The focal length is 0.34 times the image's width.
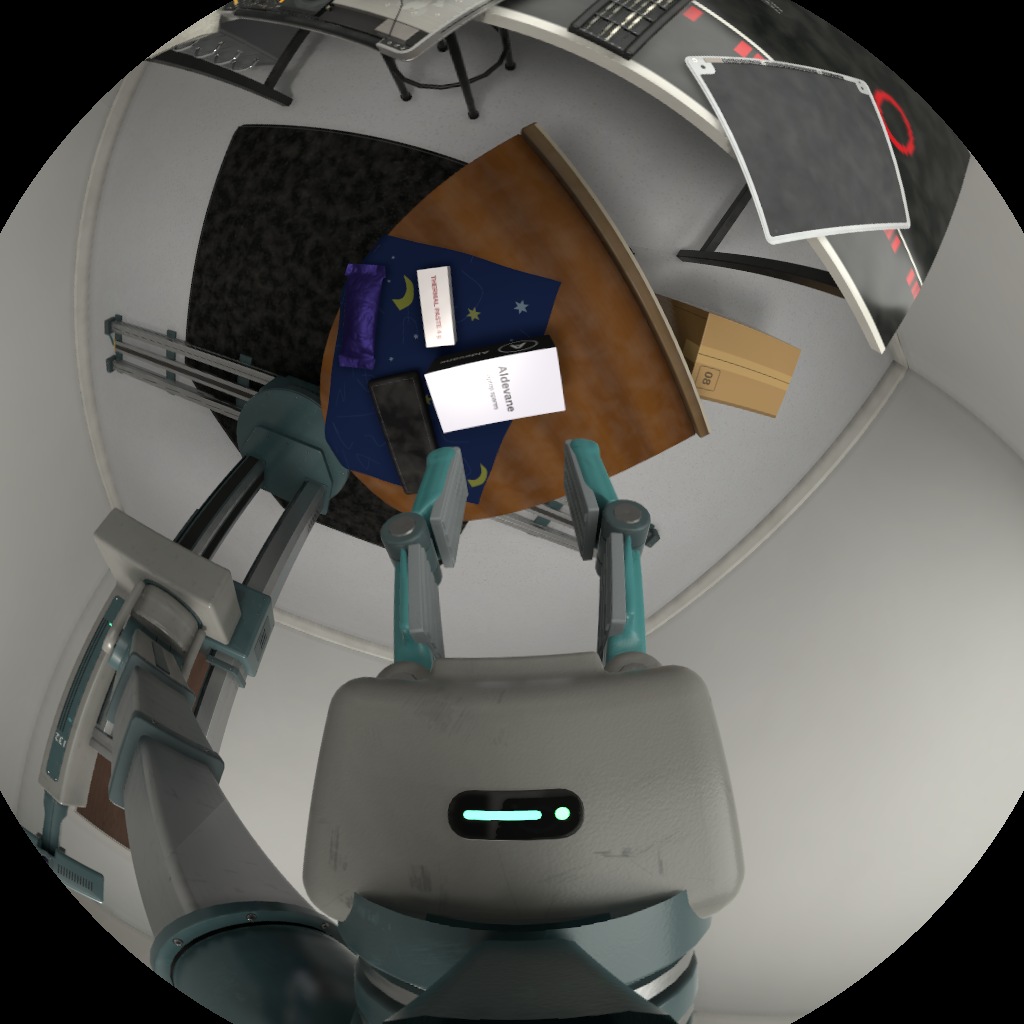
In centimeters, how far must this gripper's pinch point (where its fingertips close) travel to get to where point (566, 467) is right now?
2.2

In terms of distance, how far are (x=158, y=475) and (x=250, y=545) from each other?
0.721 meters

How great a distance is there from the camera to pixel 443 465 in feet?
0.419

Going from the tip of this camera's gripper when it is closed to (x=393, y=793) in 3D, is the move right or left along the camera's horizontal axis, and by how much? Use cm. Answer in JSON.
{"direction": "left", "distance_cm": 1.9}

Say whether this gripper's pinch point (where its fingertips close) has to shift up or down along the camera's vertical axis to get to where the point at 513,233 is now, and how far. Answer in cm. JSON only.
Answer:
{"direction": "up", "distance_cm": 39.8}

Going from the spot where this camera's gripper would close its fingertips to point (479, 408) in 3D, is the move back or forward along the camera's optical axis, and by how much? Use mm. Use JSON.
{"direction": "forward", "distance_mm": 368}

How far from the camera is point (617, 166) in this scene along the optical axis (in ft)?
2.001

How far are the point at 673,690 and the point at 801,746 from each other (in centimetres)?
168.7

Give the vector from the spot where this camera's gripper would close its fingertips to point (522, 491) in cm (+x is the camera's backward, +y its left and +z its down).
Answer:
(-58.2, -2.0, -3.2)

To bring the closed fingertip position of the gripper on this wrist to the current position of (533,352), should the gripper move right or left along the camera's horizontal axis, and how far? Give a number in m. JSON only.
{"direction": "right", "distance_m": 0.029}

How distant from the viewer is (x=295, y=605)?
6.393ft

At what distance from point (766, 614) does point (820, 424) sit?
0.921 m

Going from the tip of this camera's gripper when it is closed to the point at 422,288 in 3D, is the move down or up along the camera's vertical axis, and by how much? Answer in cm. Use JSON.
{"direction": "up", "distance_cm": 31.7}

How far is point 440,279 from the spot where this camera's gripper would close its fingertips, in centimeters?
44.7

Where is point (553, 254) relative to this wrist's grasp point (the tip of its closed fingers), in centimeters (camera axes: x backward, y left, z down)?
(-28.7, -6.1, -37.4)

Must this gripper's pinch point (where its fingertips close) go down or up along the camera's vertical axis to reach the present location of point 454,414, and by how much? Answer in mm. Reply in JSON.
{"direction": "up", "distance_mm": 137}

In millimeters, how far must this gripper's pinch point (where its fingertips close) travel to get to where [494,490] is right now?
582

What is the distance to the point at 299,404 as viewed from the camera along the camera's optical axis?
2.780 ft

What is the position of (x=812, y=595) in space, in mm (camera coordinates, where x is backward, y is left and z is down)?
(-1116, -1320, 367)

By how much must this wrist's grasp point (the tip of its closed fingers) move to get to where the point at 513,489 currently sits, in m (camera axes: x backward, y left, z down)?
(-0.579, -0.002, -0.036)
